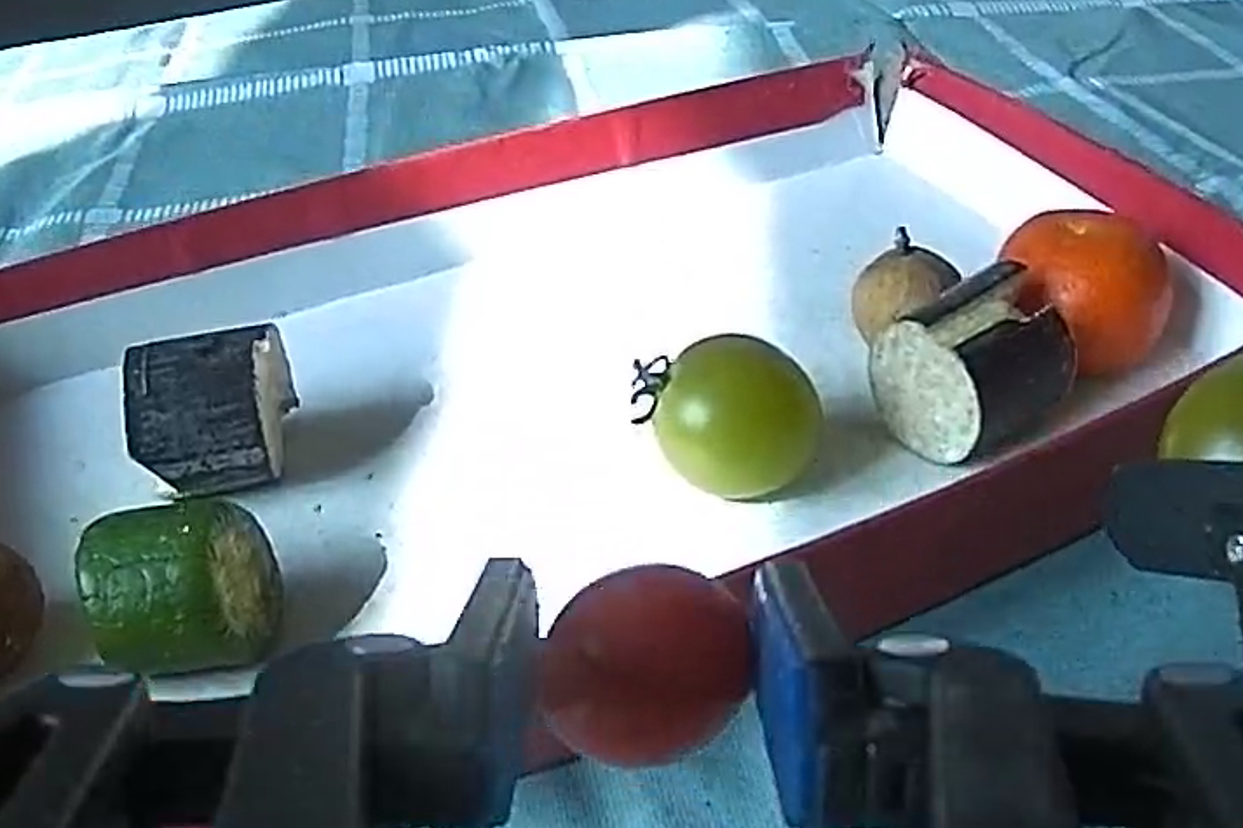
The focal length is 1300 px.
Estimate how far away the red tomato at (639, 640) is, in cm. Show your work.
Real span ≈ 2.3 cm
Edge pixels: (628, 570), (660, 763)
Apparent span = √((660 − 628)² + (763 − 570)²) = 196 px
Depth = focal length × real span / apparent span = 1300 × 2.3 / 196 = 15.3 cm
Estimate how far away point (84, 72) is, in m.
0.591
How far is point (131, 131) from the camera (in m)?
0.503
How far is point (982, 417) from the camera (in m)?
0.265
